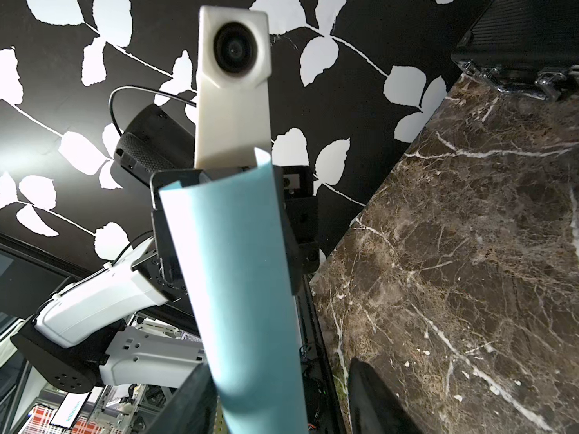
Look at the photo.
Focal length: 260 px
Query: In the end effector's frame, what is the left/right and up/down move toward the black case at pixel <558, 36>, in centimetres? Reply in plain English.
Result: The alignment correction needed for the black case at pixel <558, 36> in the gripper's frame is 30 centimetres right and 13 centimetres up.
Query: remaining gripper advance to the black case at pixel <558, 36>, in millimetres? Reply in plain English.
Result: Moving straight along its axis, the tool tip reaches the level of the black case at pixel <558, 36> after 274 millimetres.
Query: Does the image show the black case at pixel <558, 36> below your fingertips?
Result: No.
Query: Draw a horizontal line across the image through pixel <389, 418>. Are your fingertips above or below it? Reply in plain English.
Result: The fingertips appear above pixel <389, 418> in the image.
